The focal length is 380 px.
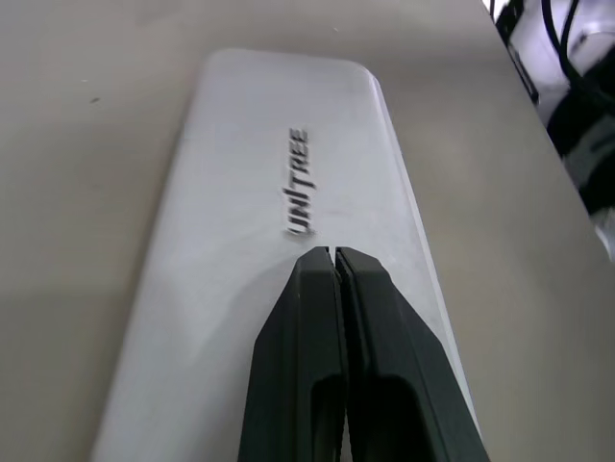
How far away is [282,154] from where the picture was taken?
0.436 ft

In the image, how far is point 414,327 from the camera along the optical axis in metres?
0.067

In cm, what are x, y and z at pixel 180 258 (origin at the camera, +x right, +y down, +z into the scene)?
(-3.5, 0.7, 10.6)

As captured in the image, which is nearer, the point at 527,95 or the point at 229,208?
the point at 229,208

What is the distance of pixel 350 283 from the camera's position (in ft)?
0.246

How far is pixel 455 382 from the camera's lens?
0.198 ft

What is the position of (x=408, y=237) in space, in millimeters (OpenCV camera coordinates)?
(32, 1, 120)

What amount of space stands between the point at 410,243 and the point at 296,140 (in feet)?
0.181

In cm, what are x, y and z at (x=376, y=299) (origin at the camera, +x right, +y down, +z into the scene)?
(1.3, 1.2, 7.0)

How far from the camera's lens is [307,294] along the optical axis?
0.235 ft

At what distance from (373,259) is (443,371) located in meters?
0.031

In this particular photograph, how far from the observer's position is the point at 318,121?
14.6 cm

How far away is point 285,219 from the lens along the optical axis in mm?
116

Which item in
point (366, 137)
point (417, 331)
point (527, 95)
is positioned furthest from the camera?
point (527, 95)

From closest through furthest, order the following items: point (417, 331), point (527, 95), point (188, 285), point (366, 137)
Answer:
point (417, 331) → point (188, 285) → point (366, 137) → point (527, 95)

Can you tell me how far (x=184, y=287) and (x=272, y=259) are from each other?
0.025m

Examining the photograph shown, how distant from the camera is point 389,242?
0.383ft

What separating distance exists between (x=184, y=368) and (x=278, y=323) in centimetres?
3.3

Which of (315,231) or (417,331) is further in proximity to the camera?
(315,231)

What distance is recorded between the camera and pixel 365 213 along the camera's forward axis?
0.400ft

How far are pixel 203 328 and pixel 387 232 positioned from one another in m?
0.062

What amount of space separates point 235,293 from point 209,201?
0.033 metres

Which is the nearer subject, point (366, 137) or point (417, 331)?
point (417, 331)
